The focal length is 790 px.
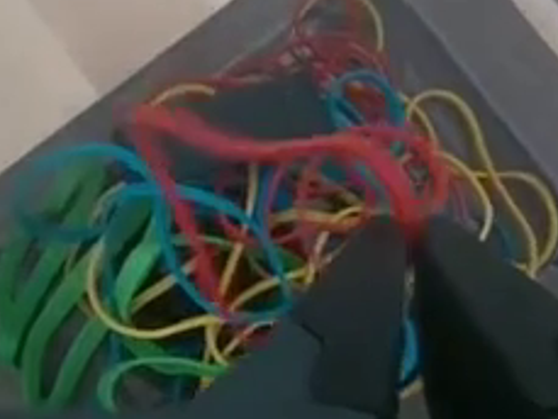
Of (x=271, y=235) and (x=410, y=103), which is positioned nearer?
(x=271, y=235)

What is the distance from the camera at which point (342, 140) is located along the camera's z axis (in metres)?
0.226

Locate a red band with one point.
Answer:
[259, 154]

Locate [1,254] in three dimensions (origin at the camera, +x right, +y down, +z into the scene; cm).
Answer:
(-8.5, 1.3, 25.3)

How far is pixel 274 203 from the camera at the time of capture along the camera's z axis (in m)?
0.228

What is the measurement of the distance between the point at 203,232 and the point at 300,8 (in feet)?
0.298

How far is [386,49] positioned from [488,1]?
0.043 m

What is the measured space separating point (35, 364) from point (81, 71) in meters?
0.094

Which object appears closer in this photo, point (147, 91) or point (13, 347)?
point (13, 347)

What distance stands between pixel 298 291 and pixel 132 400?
0.181 feet

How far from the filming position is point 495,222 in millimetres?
265

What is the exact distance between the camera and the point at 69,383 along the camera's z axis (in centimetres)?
22.8

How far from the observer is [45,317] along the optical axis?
0.763 feet

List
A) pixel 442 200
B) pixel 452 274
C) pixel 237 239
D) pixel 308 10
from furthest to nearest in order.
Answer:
pixel 308 10
pixel 442 200
pixel 237 239
pixel 452 274

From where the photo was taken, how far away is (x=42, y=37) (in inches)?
10.38

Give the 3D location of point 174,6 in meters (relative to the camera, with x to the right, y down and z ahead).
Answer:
(-0.035, -0.069, 0.266)

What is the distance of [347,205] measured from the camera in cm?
23.1

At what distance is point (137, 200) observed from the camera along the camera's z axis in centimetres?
22.1
